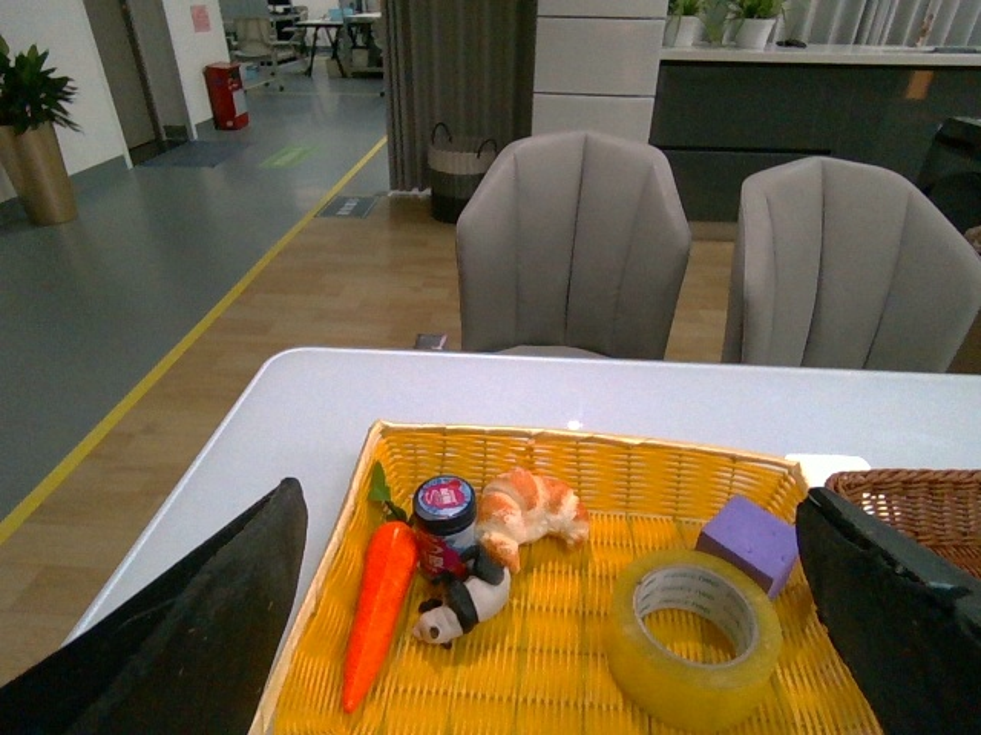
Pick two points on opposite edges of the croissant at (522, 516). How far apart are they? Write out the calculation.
True size: about 8.9 cm
Edge pixels: (477, 537), (573, 494)
Size in pixels = sqrt((573 - 477)^2 + (537 - 494)^2) = 105 px
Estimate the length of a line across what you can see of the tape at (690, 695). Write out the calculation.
True size: about 10.5 cm
Edge pixels: (607, 623), (775, 656)
Size in pixels = sqrt((775 - 607)^2 + (656 - 623)^2) = 171 px
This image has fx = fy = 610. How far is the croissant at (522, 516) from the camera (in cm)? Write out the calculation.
Depth = focal length * true size / size in pixels = 610 * 8.9 / 105 = 51.7 cm
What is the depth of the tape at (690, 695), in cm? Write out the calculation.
Depth = focal length * true size / size in pixels = 610 * 10.5 / 171 = 37.5 cm
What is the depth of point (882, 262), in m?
0.979
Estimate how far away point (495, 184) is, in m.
1.006
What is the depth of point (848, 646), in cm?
8.9
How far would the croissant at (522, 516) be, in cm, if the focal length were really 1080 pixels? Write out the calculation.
Depth = focal length * true size / size in pixels = 1080 * 8.9 / 105 = 91.5 cm
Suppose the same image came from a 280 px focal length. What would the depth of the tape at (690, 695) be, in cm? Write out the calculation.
Depth = focal length * true size / size in pixels = 280 * 10.5 / 171 = 17.2 cm
